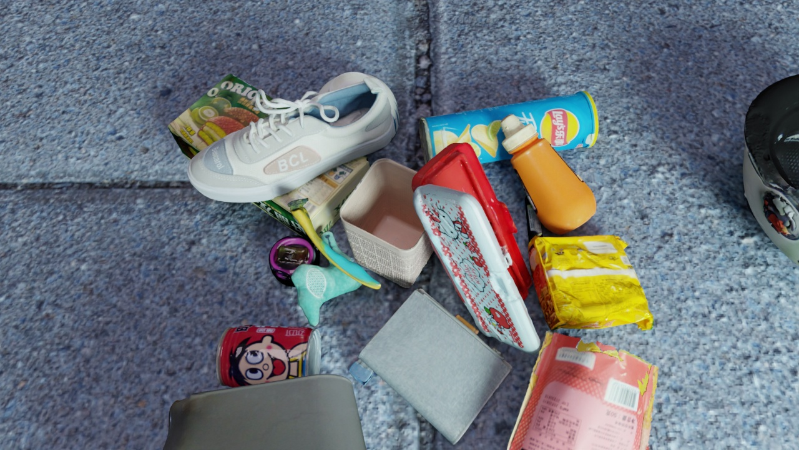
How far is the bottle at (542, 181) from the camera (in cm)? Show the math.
Edges: (510, 114), (569, 231)
Physical size ≈ 15.2 cm
Size in pixels = √((569 - 510)² + (231 - 114)²) = 131 px
Focal length ≈ 570 px
Depth = focal length · physical size / size in pixels = 570 · 15.2 / 131 = 66.1 cm
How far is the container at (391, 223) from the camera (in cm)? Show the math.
Edges: (380, 158), (408, 287)
Physical size ≈ 14.5 cm
Size in pixels = √((408 - 380)² + (287 - 158)²) = 132 px
Depth = focal length · physical size / size in pixels = 570 · 14.5 / 132 = 62.6 cm
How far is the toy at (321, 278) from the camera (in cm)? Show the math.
Edges: (298, 302), (348, 257)
Physical size ≈ 7.4 cm
Size in pixels = √((348 - 298)² + (302 - 257)²) = 67 px
Depth = focal length · physical size / size in pixels = 570 · 7.4 / 67 = 63.0 cm
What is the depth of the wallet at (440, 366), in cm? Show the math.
Edges: (380, 328), (485, 404)
Physical size ≈ 13.4 cm
Size in pixels = √((485 - 380)² + (404 - 328)²) = 130 px
Depth = focal length · physical size / size in pixels = 570 · 13.4 / 130 = 58.8 cm
